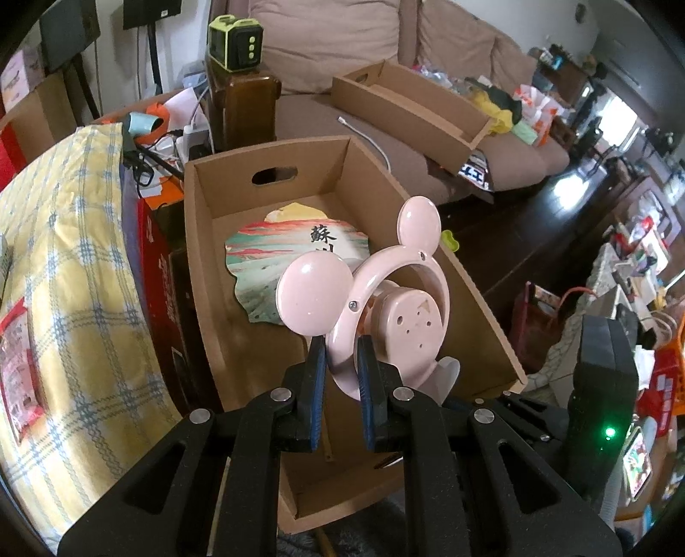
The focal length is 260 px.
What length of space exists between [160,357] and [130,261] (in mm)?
86

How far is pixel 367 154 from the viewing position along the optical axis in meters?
0.329

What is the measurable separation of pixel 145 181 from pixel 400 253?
20.30 inches

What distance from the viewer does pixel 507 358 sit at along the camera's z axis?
20.5cm

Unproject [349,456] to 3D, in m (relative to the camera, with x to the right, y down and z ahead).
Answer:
(0.009, 0.189, 0.230)

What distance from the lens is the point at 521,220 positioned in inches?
47.28

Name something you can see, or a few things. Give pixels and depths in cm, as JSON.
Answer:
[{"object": "pink mouse-eared fan", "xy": [385, 309], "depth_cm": 11.8}]

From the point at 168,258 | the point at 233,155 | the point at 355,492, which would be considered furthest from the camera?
the point at 168,258

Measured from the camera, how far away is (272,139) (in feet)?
1.176

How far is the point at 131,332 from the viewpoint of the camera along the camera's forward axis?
0.116m

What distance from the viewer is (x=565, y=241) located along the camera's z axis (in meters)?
1.254

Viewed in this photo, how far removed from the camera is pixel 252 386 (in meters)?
0.253

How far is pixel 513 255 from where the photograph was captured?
3.396 feet

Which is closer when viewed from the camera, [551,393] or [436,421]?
[436,421]

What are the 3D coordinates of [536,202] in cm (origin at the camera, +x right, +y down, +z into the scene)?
(132.7, -50.0, 137.5)

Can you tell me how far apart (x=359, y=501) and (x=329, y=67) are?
2.796 feet

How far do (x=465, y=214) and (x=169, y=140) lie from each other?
115.6cm

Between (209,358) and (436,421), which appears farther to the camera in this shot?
(209,358)
